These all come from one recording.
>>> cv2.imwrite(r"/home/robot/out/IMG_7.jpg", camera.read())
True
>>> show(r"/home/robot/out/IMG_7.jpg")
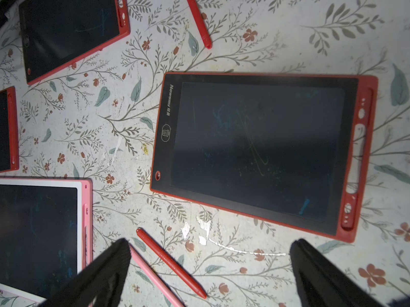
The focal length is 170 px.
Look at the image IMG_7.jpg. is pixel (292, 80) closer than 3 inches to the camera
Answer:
no
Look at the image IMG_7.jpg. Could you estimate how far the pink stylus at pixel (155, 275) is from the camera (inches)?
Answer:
About 8.8 inches from the camera.
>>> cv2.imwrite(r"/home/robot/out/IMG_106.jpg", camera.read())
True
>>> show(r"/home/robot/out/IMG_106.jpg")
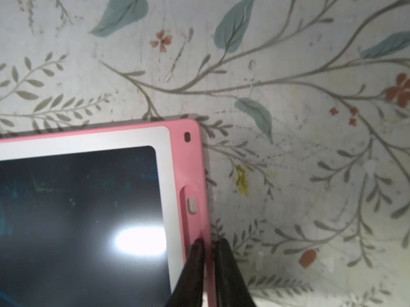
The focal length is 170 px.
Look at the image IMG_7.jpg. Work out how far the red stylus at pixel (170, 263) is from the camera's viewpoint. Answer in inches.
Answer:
Looks like 8.5 inches.
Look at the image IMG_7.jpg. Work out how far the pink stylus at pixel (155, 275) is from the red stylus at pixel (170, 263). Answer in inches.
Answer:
Best guess: 1.2 inches.
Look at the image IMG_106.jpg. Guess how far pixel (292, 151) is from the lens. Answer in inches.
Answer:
That's 3.5 inches.
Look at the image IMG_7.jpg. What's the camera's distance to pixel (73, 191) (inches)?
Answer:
Somewhere near 10.6 inches.
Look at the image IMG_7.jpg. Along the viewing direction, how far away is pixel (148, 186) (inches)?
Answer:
The camera is 9.1 inches from pixel (148, 186).
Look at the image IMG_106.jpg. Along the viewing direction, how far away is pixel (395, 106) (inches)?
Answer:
Maybe 3.2 inches.
